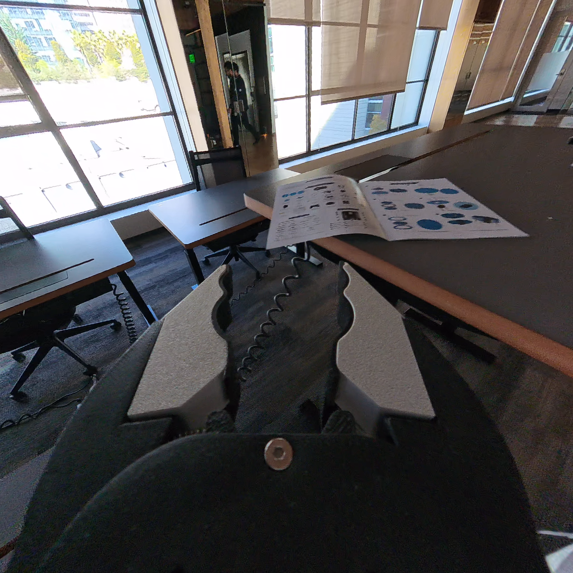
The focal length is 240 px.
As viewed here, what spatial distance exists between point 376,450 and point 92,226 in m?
2.012

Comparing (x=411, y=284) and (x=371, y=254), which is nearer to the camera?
(x=411, y=284)

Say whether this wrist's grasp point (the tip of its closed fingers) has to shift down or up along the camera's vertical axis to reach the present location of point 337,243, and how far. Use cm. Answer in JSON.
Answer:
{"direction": "up", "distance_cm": 5.9}

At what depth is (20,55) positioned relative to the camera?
6.637 feet

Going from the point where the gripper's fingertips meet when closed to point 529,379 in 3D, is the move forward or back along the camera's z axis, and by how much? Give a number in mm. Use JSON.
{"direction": "forward", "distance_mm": 1216}

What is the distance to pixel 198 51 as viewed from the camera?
219.8 centimetres

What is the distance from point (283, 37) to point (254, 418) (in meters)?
4.411

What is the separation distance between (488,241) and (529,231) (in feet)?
0.269

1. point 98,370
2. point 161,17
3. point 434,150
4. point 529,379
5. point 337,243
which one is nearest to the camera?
point 337,243

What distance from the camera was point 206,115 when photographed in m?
2.480

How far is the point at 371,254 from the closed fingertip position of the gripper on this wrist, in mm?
253

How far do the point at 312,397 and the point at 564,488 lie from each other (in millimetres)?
1105

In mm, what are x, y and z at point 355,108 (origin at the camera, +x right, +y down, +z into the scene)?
(1299, -3342, 4521)

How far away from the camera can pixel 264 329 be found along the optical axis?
1786 mm

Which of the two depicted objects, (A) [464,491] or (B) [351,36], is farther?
(B) [351,36]

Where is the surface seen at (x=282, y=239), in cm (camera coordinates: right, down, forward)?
(-0.7, -8.3, 42.3)

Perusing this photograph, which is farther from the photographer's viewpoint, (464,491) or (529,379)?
(529,379)

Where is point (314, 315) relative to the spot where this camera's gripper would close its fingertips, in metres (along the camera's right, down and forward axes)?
(0.216, 0.239, 1.699)

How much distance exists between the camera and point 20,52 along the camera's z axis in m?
2.013

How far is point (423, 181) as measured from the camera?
58.5 centimetres

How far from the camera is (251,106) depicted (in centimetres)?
271.1

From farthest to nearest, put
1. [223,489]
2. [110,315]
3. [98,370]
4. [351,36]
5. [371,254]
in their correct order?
[351,36]
[110,315]
[98,370]
[371,254]
[223,489]

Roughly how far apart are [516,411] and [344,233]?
1.575m

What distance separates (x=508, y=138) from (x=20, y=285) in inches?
81.54

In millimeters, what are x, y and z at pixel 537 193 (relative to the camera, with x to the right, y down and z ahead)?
(511, -189, 490)

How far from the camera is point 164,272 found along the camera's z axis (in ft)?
7.985

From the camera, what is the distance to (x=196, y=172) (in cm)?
208.1
